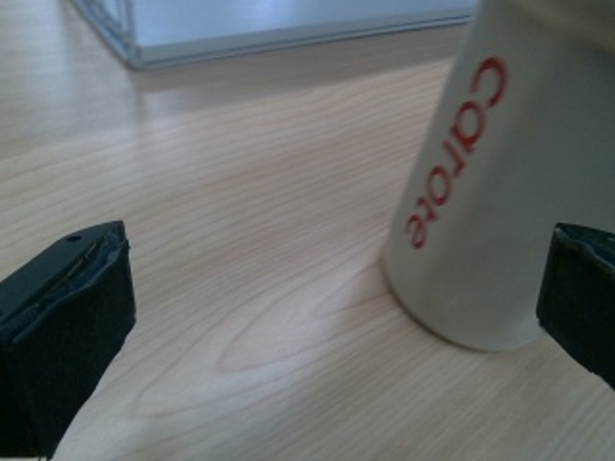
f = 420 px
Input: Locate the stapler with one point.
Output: I don't see a stapler.
Input: How far back from the lens is the point at (x=473, y=373)?
Output: 0.157 m
Input: Depth of the point at (x=193, y=346) from the viewer?
Output: 0.145 m
Input: At which pixel can you see the cup, and how far away, in meters?
Output: (x=548, y=173), 0.109 m
